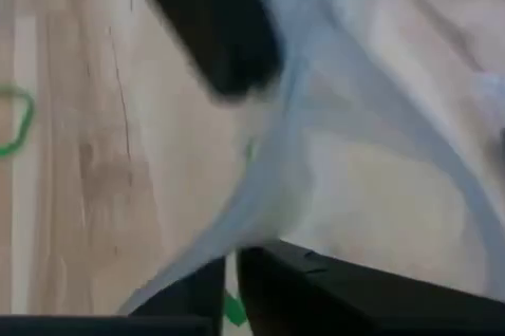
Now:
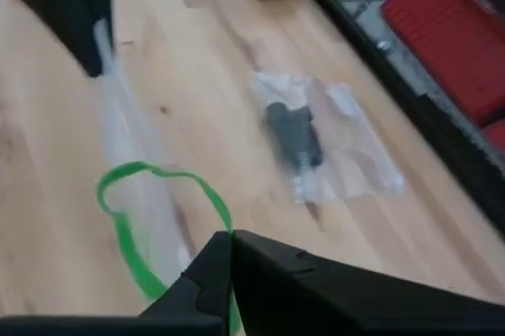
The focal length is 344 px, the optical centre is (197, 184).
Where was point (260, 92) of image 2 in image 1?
[490, 103]
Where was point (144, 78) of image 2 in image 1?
[304, 88]
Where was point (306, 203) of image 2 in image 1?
out of view
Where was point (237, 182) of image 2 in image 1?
[451, 253]
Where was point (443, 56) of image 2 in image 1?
out of view
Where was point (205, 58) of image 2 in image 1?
[393, 56]
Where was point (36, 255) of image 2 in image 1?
out of view
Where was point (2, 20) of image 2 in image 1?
[136, 24]
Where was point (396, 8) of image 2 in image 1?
out of view
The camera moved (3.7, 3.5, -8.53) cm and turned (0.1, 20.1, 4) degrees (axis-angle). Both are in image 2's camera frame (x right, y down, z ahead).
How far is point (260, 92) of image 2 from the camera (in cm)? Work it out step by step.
In image 1: (490, 103)
Lens distortion: small
Without the rotation = (490, 103) rotated by (-0.1, -20.1, -4) degrees = (320, 106)
Disparity in x = 320 - 260 = 60 px
Pixels from centre = 320 - 197 = 123 px
Depth = (focal length * move right - pixels from centre * move ahead) / disparity = (344 * 3.7 - 123 * (-8.53)) / 60 = (1272.8 - (-1049.19)) / 60 = 2321.99 / 60 = 38.7 cm
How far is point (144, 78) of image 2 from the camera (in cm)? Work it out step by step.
In image 1: (304, 88)
Lens distortion: small
Without the rotation = (304, 88) rotated by (-0.1, -20.1, -4) degrees = (174, 90)
Disparity in x = 174 - 144 = 30 px
Pixels from centre = 174 - 197 = -23 px
Depth = (focal length * move right - pixels from centre * move ahead) / disparity = (344 * 3.7 - (-23) * (-8.53)) / 30 = (1272.8 - 196.19) / 30 = 1076.61 / 30 = 35.9 cm
